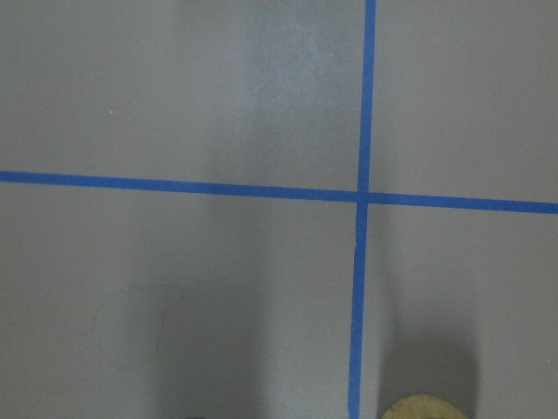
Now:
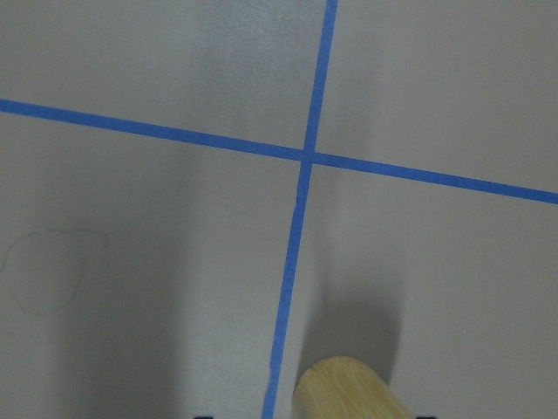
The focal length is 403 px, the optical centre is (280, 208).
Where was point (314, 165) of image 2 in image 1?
[369, 205]
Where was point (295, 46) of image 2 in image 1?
[339, 98]
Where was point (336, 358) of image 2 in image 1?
[415, 396]
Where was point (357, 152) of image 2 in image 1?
[410, 188]
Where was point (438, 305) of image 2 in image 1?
[515, 335]
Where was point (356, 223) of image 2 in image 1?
[418, 257]
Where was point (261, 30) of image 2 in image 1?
[306, 88]
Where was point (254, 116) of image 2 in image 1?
[307, 165]
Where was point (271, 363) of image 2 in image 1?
[349, 405]
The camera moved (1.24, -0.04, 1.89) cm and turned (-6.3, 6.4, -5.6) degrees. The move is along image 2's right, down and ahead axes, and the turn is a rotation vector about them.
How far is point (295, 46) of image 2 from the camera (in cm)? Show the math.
In image 1: (339, 98)
Lens distortion: small
Corrected for the turn = (339, 98) rotated by (6.3, -6.4, 5.6) degrees = (308, 55)
Shift in x = 308 - 295 = 13 px
Pixels from centre = 308 - 280 = 28 px
Depth = (focal length * move right - pixels from centre * move ahead) / shift = (403 * 1.24 - 28 * 1.89) / 13 = (499.72 - 52.92) / 13 = 446.8 / 13 = 34.4 cm
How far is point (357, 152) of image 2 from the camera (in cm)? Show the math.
In image 1: (410, 188)
Lens distortion: small
Corrected for the turn = (410, 188) rotated by (6.3, -6.4, 5.6) degrees = (366, 155)
Shift in x = 366 - 357 = 9 px, too small to triangulate
Depth by eye: about 35.5 cm
